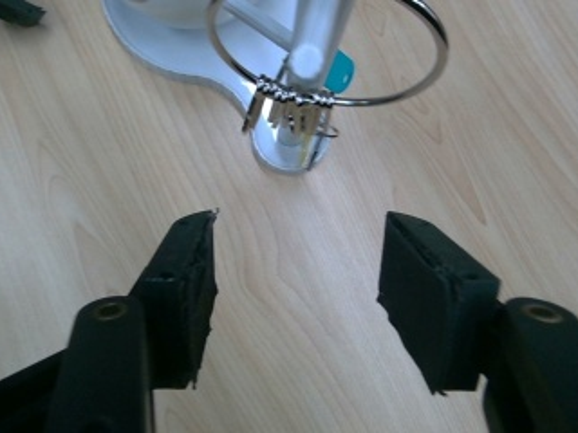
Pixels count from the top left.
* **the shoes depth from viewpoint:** Shoes not found
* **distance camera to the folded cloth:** Not in frame
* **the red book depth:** No red book in this image
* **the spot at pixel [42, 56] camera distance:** 11.6 inches
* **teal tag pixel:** [340, 71]
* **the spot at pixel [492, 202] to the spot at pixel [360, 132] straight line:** 4.5 inches
